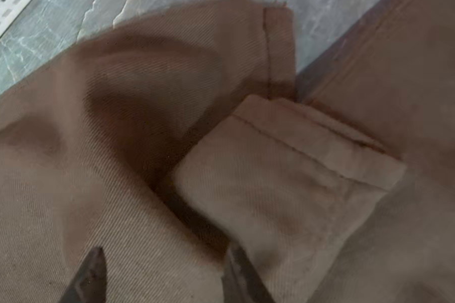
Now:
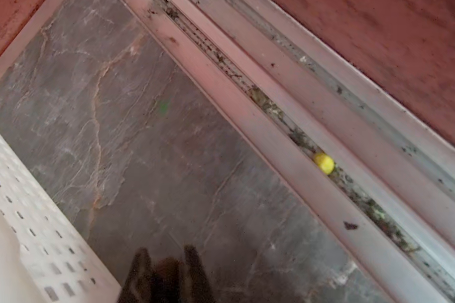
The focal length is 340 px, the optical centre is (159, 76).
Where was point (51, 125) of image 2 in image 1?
out of view
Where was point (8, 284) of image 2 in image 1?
moved
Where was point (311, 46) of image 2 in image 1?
out of view
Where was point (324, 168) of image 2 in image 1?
out of view
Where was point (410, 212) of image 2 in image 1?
out of view
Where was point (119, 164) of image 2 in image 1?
out of view
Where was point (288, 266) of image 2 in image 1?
out of view
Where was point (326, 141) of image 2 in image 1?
out of view
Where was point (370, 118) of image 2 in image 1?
out of view
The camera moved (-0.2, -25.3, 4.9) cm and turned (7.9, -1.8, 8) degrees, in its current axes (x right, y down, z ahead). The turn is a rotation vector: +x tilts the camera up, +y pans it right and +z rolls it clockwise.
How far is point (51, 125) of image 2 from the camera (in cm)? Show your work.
Same point in image 1: out of view, so can't triangulate
Depth ≈ 24.4 cm
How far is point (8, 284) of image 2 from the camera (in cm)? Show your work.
Same point in image 1: it moved, so can't triangulate
Depth ≈ 10.6 cm
